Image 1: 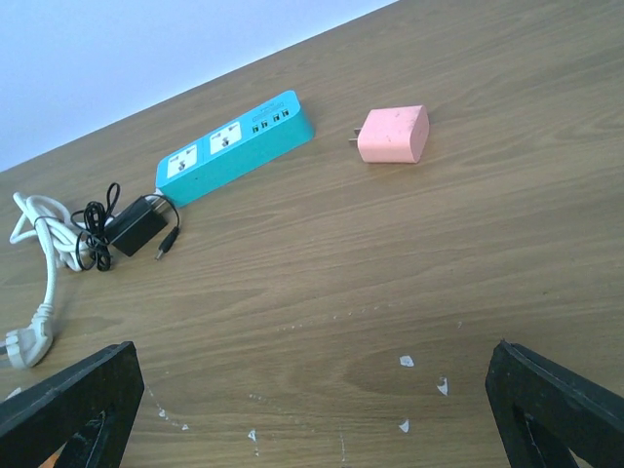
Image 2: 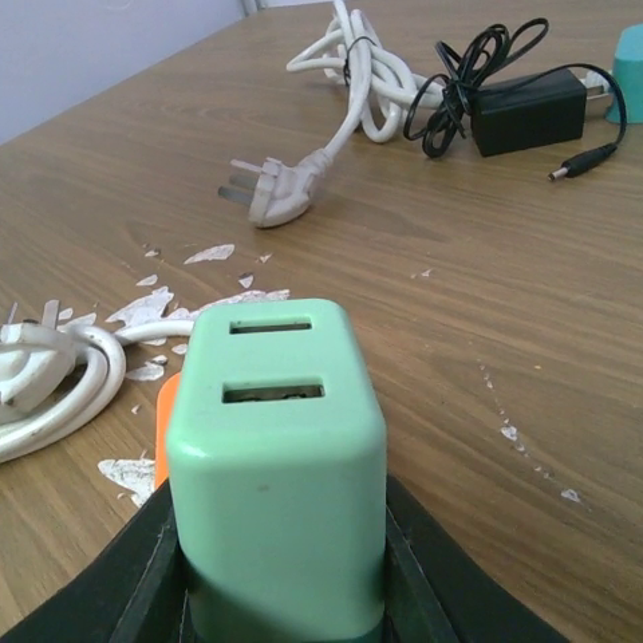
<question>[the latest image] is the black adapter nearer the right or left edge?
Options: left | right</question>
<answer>right</answer>
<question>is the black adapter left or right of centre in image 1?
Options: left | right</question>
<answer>left</answer>
